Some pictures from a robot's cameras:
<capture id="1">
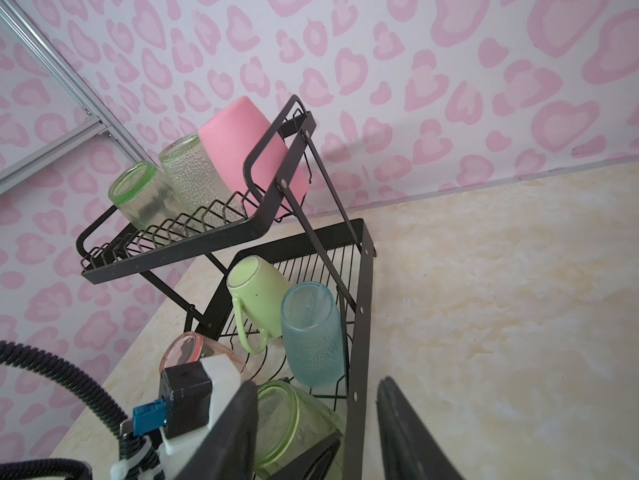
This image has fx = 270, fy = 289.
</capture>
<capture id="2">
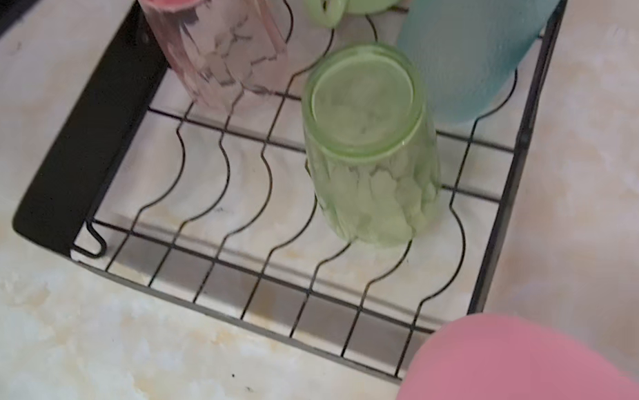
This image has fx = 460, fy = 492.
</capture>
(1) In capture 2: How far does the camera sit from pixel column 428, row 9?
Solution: 284 millimetres
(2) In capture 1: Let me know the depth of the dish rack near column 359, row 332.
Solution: 317 millimetres
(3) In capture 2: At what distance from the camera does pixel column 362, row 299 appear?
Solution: 309 millimetres
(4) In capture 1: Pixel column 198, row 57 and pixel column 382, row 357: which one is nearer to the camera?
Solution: Pixel column 382, row 357
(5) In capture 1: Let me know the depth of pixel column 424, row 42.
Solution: 387 millimetres
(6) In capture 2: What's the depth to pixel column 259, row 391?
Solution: 302 millimetres
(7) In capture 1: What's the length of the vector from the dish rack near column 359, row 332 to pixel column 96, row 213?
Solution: 732 millimetres
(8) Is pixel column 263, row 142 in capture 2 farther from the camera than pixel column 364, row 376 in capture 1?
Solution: Yep
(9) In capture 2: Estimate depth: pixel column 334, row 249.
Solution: 331 millimetres
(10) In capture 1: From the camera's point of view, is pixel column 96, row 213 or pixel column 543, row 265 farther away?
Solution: Pixel column 96, row 213
